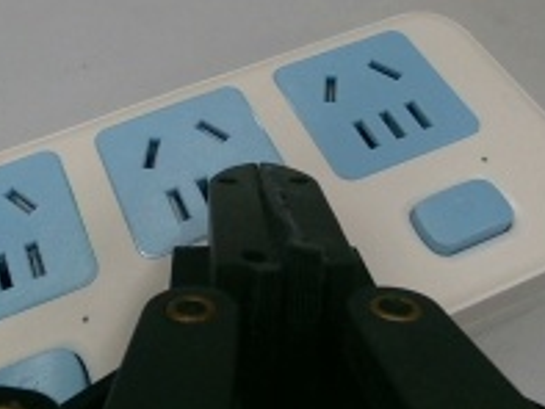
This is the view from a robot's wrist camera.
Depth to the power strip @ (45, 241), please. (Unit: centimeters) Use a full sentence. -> The power strip @ (45, 241) lies at roughly 11.2 cm from the camera.
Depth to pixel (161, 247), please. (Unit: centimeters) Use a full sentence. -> Pixel (161, 247) lies at roughly 11.1 cm from the camera.
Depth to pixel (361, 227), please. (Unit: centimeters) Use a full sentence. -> Pixel (361, 227) lies at roughly 11.4 cm from the camera.
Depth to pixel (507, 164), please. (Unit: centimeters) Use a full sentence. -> Pixel (507, 164) lies at roughly 12.5 cm from the camera.
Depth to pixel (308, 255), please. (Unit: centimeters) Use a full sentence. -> Pixel (308, 255) lies at roughly 8.0 cm from the camera.
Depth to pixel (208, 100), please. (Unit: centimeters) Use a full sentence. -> Pixel (208, 100) lies at roughly 12.9 cm from the camera.
